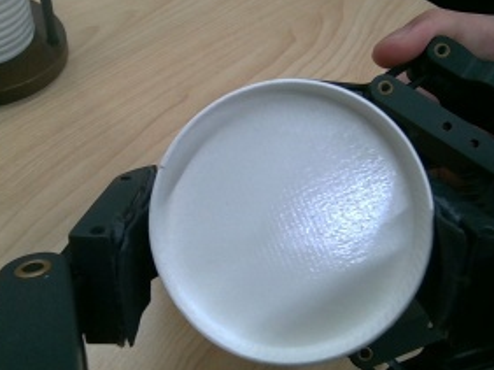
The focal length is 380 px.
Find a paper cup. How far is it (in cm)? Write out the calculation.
Position in the image: (293, 214)
Edge pixels: (149, 221), (431, 221)
Apparent size = 431 - 149 = 282 px
Actual size ≈ 5.8 cm
Depth = focal length * actual size / apparent size = 380 * 5.8 / 282 = 7.8 cm
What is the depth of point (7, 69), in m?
0.228
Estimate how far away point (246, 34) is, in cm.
31.9
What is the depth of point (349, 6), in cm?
38.7
